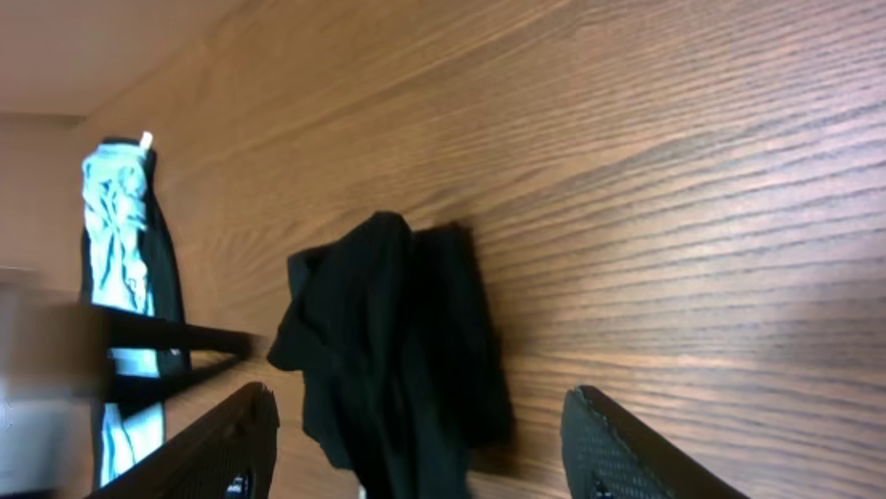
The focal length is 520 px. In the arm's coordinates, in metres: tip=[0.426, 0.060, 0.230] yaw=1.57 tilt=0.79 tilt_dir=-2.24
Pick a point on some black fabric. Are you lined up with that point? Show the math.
Black fabric: pixel (384, 335)
Spot straight below the gripper: (692, 296)
Gap right in the picture: about -0.150 m
Gap up in the picture: about -0.027 m
Picture right, in the arm's axes = (cos(yaw), sin(yaw)) = (cos(1.57), sin(1.57)) = (0.001, 1.000)
Picture up, in the arm's axes = (-sin(yaw), cos(yaw)) = (-1.000, 0.001)
Move = gap right * picture right + gap up * picture up = -0.150 * (0.001, 1.000) + (-0.027) * (-1.000, 0.001) = (0.027, -0.150) m
Goal = tip + move = (0.426, 0.060) + (0.027, -0.150) = (0.453, -0.090) m
Distance to move = sqrt(0.027^2 + (-0.150)^2) = 0.152 m
Lined up (within 0.02 m)? 0.152 >= 0.02, so no
